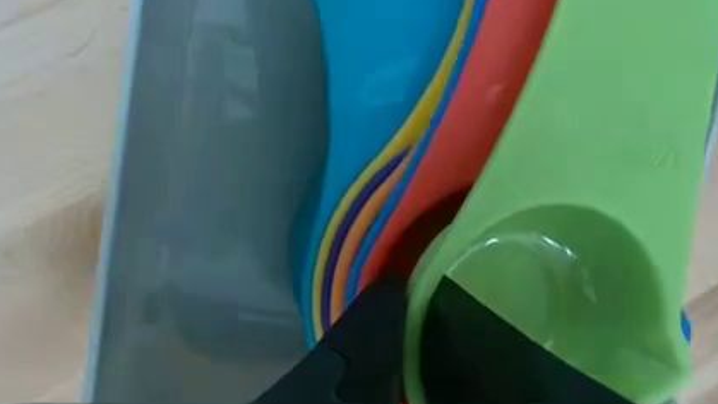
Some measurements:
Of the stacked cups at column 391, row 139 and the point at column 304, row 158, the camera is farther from the point at column 304, row 158.
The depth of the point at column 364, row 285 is 102 millimetres.
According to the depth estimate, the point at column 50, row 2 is 139 millimetres from the camera.
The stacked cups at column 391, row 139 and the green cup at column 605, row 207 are 41 millimetres apart.
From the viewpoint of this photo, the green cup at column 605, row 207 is 99 millimetres away.
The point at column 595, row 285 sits 110 millimetres from the camera.
